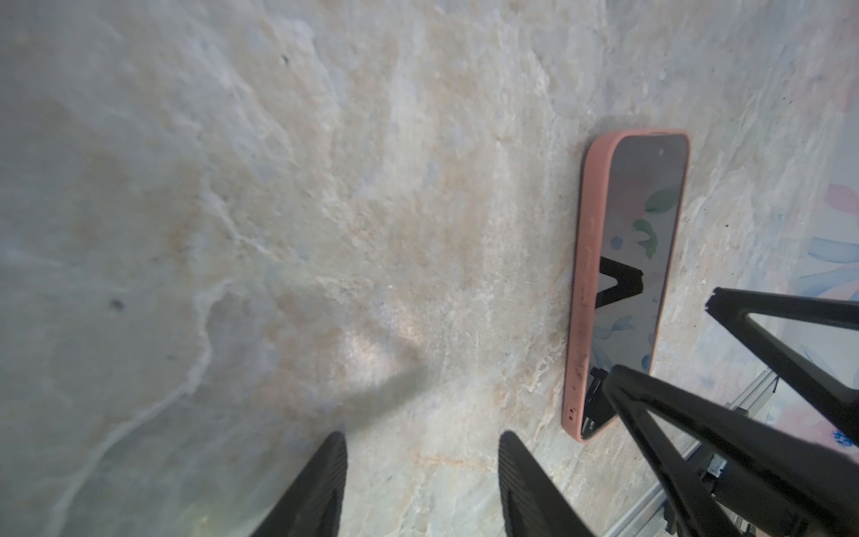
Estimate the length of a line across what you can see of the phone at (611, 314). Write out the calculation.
Actual size ≈ 14.7 cm
Edge pixels: (593, 435), (641, 129)
Size in pixels = √((641 − 593)² + (435 − 129)²) = 310 px
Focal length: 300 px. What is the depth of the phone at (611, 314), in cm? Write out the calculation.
Depth = focal length × actual size ÷ size in pixels = 300 × 14.7 ÷ 310 = 14.2 cm
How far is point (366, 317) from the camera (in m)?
0.092
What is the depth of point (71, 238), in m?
0.057
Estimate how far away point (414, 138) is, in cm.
8.8
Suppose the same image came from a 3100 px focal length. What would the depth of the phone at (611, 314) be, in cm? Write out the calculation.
Depth = focal length × actual size ÷ size in pixels = 3100 × 14.7 ÷ 310 = 147.0 cm
